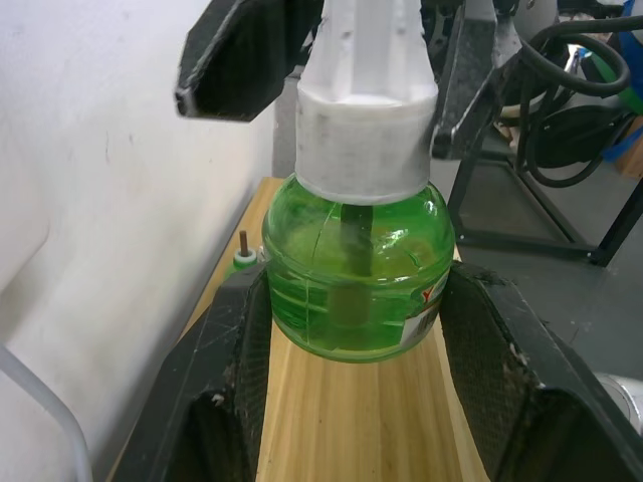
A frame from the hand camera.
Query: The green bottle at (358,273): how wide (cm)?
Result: It measures about 4 cm.
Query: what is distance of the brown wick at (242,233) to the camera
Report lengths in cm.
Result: Depth: 38 cm.
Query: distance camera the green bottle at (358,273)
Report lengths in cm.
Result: 8 cm.
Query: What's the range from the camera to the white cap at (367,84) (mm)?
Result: It's about 61 mm away.
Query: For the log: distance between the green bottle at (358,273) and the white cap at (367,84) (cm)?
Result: About 3 cm, straight-line.
